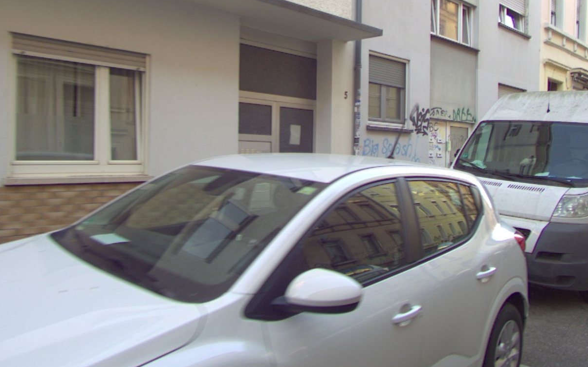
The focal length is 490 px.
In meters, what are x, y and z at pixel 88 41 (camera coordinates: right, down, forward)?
(-2.20, -1.46, 4.95)

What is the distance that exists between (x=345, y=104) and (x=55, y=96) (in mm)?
4496

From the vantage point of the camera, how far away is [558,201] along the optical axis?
551 cm

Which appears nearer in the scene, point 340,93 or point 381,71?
point 340,93

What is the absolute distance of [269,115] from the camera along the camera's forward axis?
7.18 m

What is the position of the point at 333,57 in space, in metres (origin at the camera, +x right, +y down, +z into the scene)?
(0.61, -1.94, 7.71)

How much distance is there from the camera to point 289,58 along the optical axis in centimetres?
750

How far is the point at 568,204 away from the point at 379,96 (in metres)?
3.91

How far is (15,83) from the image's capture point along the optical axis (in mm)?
4588

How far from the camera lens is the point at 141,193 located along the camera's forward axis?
274cm

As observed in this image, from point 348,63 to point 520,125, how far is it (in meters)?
2.76

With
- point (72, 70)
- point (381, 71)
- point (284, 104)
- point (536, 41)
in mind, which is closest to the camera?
point (72, 70)

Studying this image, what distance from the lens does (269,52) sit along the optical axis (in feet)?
23.8

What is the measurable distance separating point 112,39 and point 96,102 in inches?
27.4

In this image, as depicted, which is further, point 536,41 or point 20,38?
point 536,41

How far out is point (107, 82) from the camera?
523cm

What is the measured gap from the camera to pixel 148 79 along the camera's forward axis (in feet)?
18.1

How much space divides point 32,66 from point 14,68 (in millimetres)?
190

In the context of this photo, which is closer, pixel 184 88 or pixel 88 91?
pixel 88 91

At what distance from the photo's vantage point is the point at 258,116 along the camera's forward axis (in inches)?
278

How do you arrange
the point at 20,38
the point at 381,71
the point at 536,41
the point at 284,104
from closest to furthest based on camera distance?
the point at 20,38
the point at 284,104
the point at 381,71
the point at 536,41

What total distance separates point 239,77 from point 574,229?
430 cm

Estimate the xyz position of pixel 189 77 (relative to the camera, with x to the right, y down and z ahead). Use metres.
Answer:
(-1.30, -1.26, 5.88)
